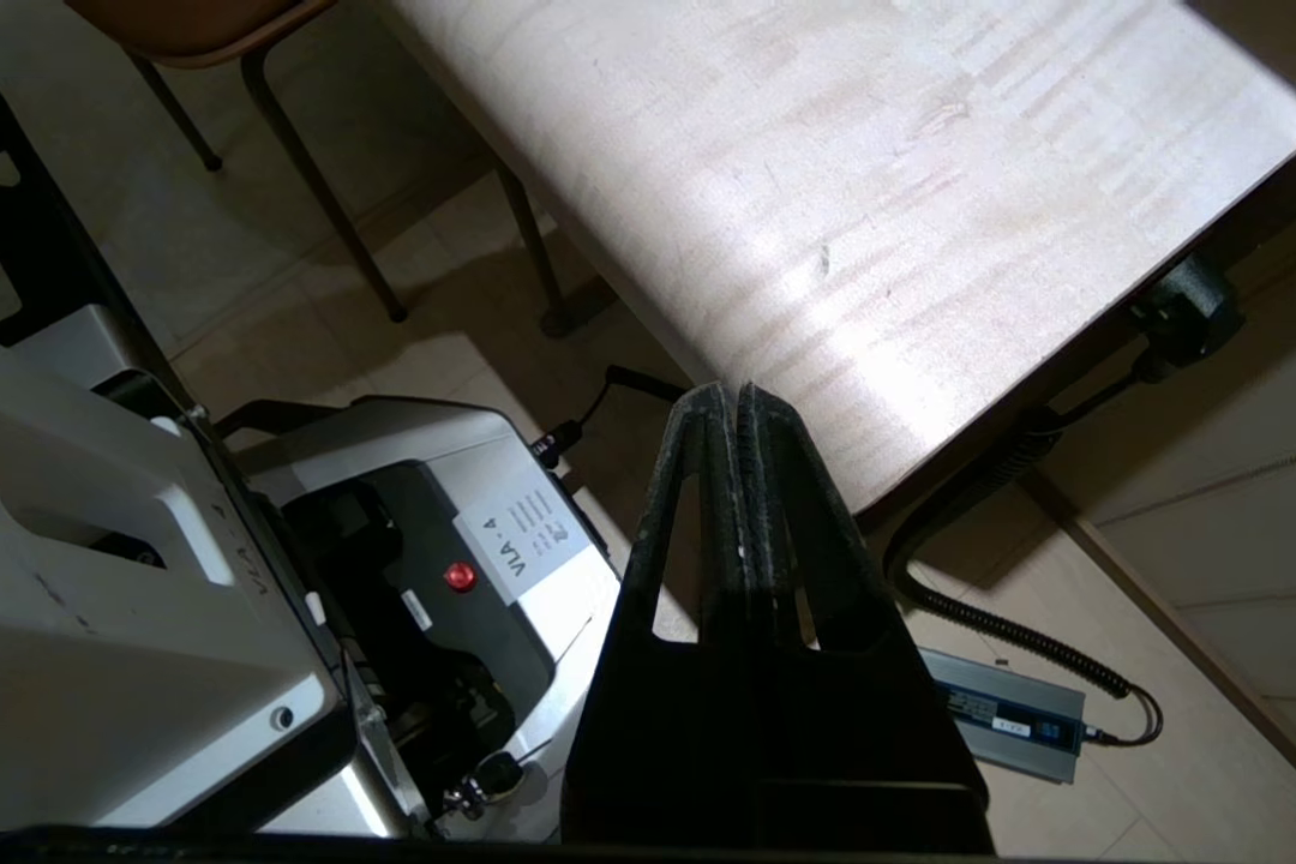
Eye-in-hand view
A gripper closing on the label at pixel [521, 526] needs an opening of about 93 mm.
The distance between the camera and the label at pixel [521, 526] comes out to 747 mm.
